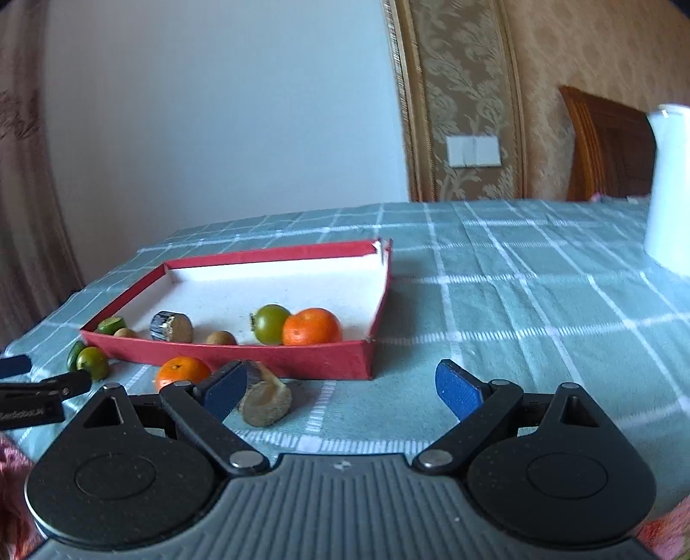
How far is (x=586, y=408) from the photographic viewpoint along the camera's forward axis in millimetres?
65

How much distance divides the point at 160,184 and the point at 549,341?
105.2 centimetres

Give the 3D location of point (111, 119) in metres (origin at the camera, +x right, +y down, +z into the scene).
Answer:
(-0.760, -0.555, 0.750)

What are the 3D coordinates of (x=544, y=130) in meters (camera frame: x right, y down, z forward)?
(0.695, -0.540, 0.848)

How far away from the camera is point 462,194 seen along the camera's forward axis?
87.3cm

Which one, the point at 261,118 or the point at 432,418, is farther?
the point at 261,118

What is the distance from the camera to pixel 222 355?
21.8 centimetres

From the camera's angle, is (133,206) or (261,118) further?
(133,206)

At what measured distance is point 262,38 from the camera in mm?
706

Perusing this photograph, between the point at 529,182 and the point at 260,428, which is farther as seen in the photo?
the point at 529,182

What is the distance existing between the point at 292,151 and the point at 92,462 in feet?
3.038

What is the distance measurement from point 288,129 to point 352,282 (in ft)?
2.216

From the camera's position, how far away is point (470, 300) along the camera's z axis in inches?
11.40

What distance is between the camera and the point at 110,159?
0.804m

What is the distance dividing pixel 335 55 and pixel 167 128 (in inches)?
21.58

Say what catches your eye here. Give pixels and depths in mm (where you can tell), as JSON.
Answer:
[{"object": "cut chunk", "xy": [265, 401], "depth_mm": 183}, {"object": "green tomato", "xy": [93, 363], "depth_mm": 229}, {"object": "orange", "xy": [183, 371], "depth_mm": 197}, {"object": "white jug", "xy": [669, 190]}]

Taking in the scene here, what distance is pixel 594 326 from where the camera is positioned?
217mm

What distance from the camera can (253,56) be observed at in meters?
0.731
